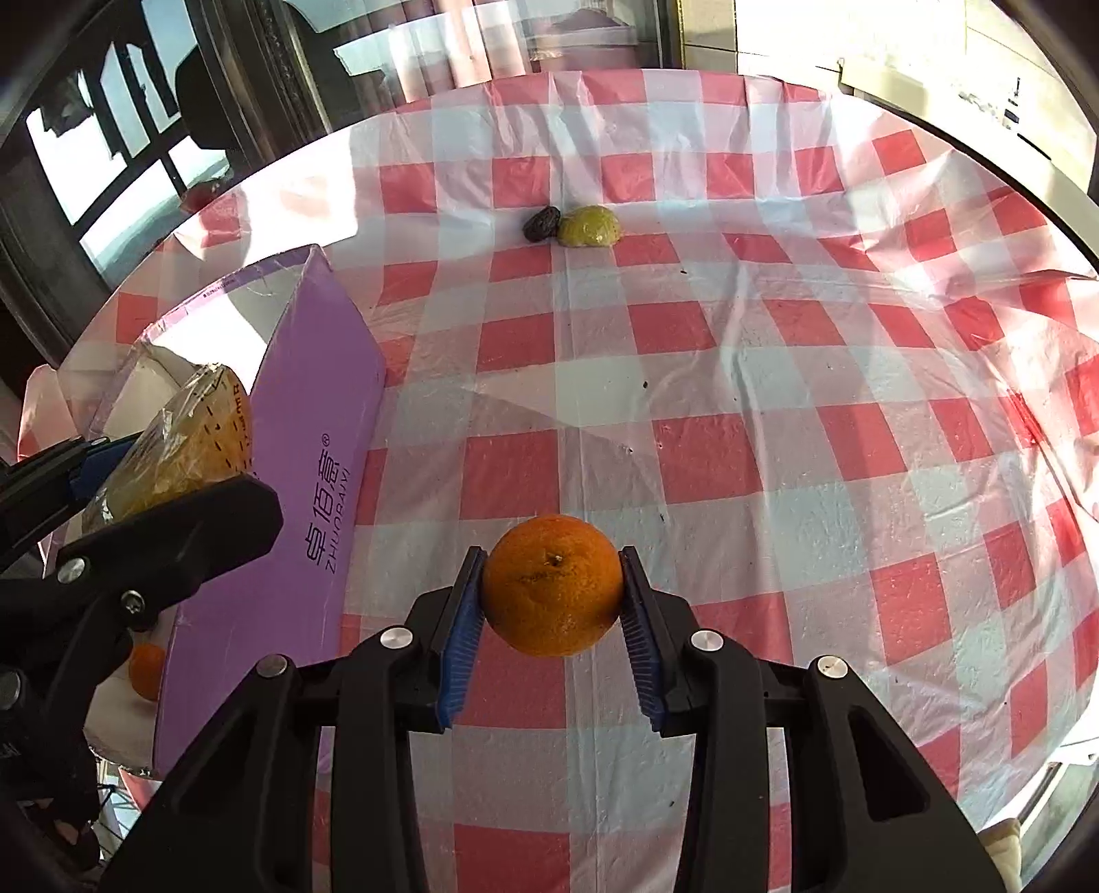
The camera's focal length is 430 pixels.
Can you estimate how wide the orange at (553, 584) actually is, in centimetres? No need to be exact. ~3 centimetres.
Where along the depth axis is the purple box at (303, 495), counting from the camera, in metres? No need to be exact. ~0.18 metres.
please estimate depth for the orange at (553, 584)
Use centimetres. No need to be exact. ~9 centimetres.
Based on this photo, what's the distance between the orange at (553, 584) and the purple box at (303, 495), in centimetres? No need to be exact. ~15 centimetres.
